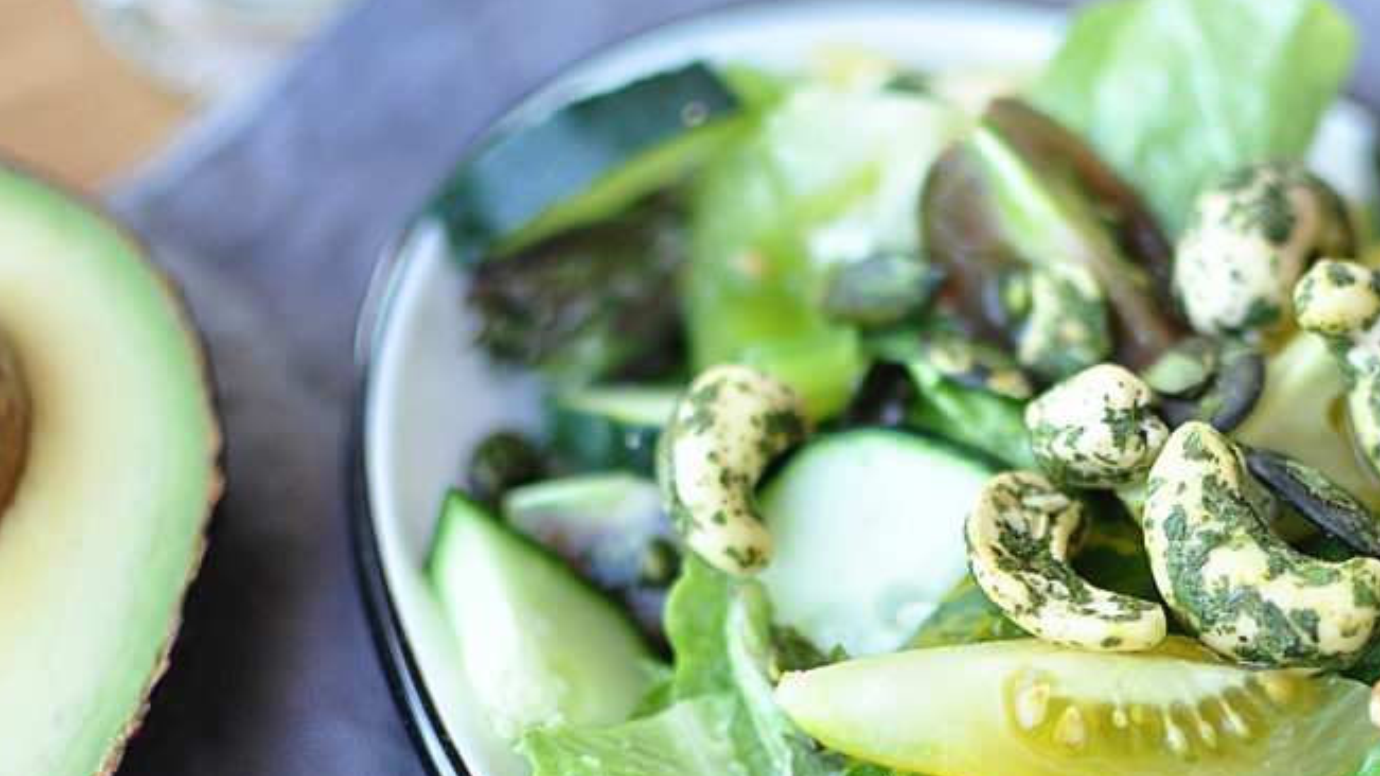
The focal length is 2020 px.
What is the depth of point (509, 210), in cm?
21.4
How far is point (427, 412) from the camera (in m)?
0.209
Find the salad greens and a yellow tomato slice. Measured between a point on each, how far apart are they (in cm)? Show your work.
Salad greens: at (1196, 77), depth ≈ 22.0 cm
Yellow tomato slice: at (1090, 728), depth ≈ 16.6 cm
Gap across the image ≈ 6.7 cm
Depth gap = 22.0 − 16.6 = 5.4 cm
Total distance = √(gap across the image² + depth gap²) = √(6.7² + 5.4²) = 8.6 cm
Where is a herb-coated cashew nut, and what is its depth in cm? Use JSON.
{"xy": [1249, 567], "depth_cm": 16.4}
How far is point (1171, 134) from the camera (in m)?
0.220
